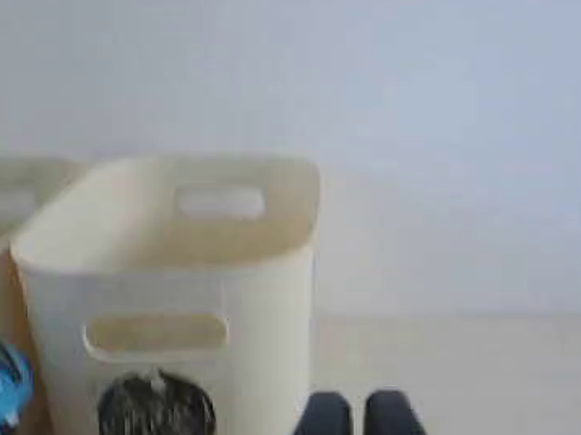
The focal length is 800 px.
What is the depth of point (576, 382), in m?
0.613
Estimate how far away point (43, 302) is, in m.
0.442
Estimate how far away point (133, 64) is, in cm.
62.9
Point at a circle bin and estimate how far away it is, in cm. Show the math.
Pixel: (171, 314)
Edges: (30, 322), (310, 322)
Apparent span = 310 − 30 = 280 px
Actual span ≈ 15.9 cm
Depth = focal length × actual span ÷ apparent span = 800 × 15.9 ÷ 280 = 45.4 cm
